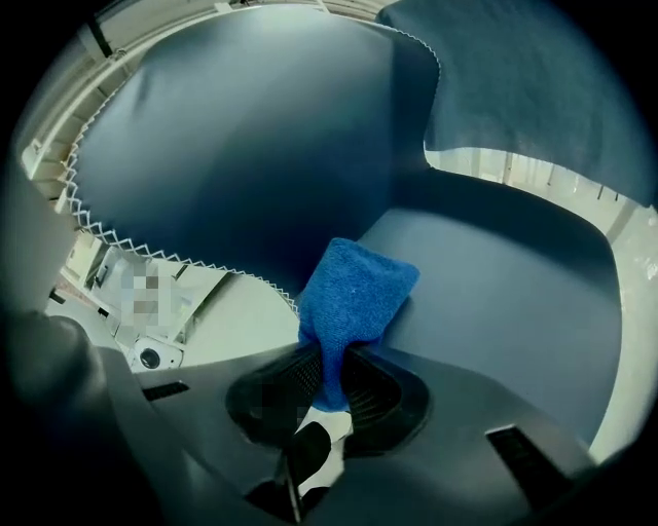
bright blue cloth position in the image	[355, 293]
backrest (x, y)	[248, 145]
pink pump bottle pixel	pink pump bottle not found
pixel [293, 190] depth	14.4 cm
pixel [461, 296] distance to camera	11.8 cm
